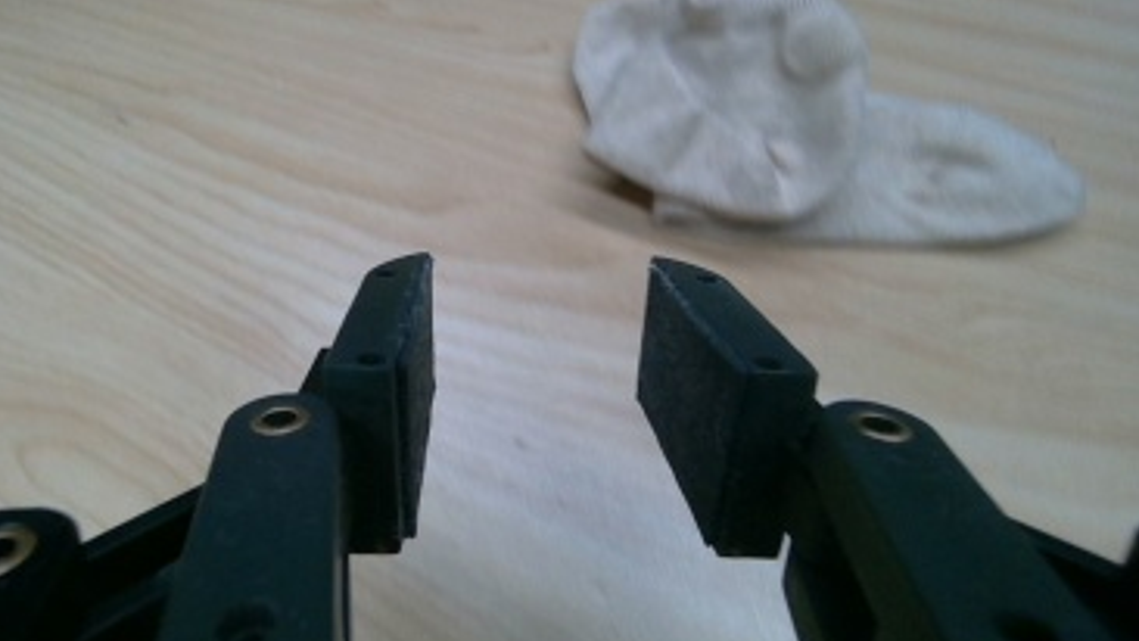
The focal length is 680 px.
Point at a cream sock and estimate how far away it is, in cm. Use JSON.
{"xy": [739, 122], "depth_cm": 20.3}
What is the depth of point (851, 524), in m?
0.061
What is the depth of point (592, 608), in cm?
13.9
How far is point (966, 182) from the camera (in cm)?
21.4
